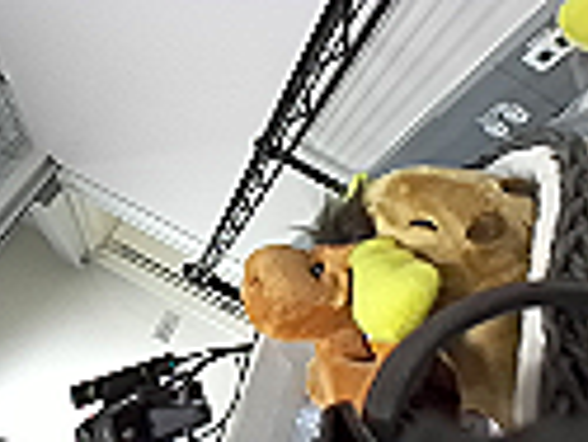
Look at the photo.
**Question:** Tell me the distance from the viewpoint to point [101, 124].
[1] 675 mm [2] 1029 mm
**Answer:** [2]

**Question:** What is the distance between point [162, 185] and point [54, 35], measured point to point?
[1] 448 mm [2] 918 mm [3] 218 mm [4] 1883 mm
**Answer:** [1]

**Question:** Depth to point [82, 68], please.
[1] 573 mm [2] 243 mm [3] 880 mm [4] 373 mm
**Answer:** [3]

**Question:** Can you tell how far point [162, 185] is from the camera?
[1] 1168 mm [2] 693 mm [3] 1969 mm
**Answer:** [1]

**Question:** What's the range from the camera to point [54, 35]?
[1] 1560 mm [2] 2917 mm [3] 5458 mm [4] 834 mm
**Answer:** [4]

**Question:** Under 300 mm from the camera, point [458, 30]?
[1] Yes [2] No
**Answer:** [2]

